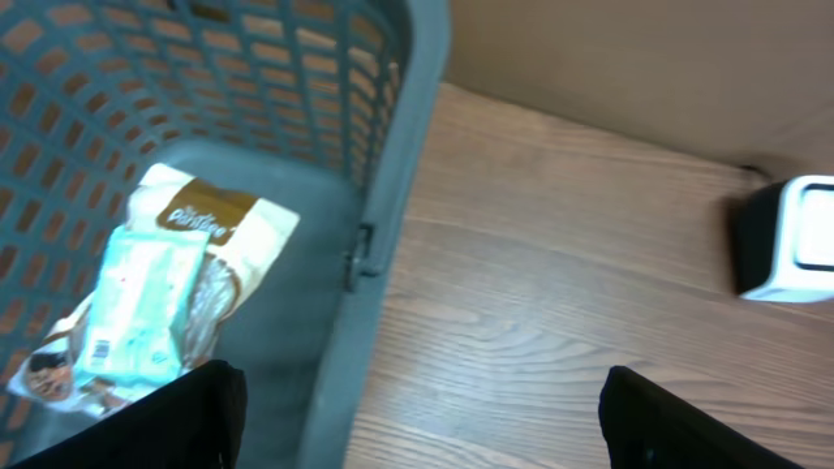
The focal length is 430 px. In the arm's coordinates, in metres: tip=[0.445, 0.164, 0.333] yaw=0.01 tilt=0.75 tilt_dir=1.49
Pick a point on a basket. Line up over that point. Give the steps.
Basket: at (267, 93)
Spot straight below the gripper: (385, 368)
Error right in the picture ≈ -0.102 m
Error up in the picture ≈ 0.205 m
Picture right, in the arm's axes = (cos(yaw), sin(yaw)) = (cos(0.01), sin(0.01)) = (1.000, 0.010)
Picture up, in the arm's axes = (-sin(yaw), cos(yaw)) = (-0.010, 1.000)
Move = error right * picture right + error up * picture up = -0.102 * (1.000, 0.010) + 0.205 * (-0.010, 1.000) = (-0.104, 0.204) m
Target = tip + move = (0.445, 0.164) + (-0.104, 0.204) = (0.341, 0.368) m
Distance to move = sqrt((-0.104)^2 + 0.204^2) = 0.229 m
Lined up already (within 0.02 m)? 0.229 >= 0.02, so no
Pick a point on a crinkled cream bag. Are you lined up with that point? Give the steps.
Crinkled cream bag: at (177, 203)
Spot straight below the gripper: (385, 368)
Error right in the picture ≈ -0.202 m
Error up in the picture ≈ 0.145 m
Picture right, in the arm's axes = (cos(yaw), sin(yaw)) = (cos(0.01), sin(0.01)) = (1.000, 0.010)
Picture up, in the arm's axes = (-sin(yaw), cos(yaw)) = (-0.010, 1.000)
Move = error right * picture right + error up * picture up = -0.202 * (1.000, 0.010) + 0.145 * (-0.010, 1.000) = (-0.203, 0.143) m
Target = tip + move = (0.445, 0.164) + (-0.203, 0.143) = (0.242, 0.307) m
Distance to move = sqrt((-0.203)^2 + 0.143^2) = 0.248 m
Lined up (within 0.02 m)? 0.248 >= 0.02, so no
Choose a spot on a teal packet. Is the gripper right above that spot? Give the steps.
Teal packet: at (132, 352)
Spot straight below the gripper: (385, 368)
Error right in the picture ≈ -0.198 m
Error up in the picture ≈ 0.009 m
Picture right, in the arm's axes = (cos(yaw), sin(yaw)) = (cos(0.01), sin(0.01)) = (1.000, 0.010)
Picture up, in the arm's axes = (-sin(yaw), cos(yaw)) = (-0.010, 1.000)
Move = error right * picture right + error up * picture up = -0.198 * (1.000, 0.010) + 0.009 * (-0.010, 1.000) = (-0.198, 0.007) m
Target = tip + move = (0.445, 0.164) + (-0.198, 0.007) = (0.247, 0.171) m
Distance to move = sqrt((-0.198)^2 + 0.007^2) = 0.198 m
Lined up (within 0.02 m)? 0.198 >= 0.02, so no
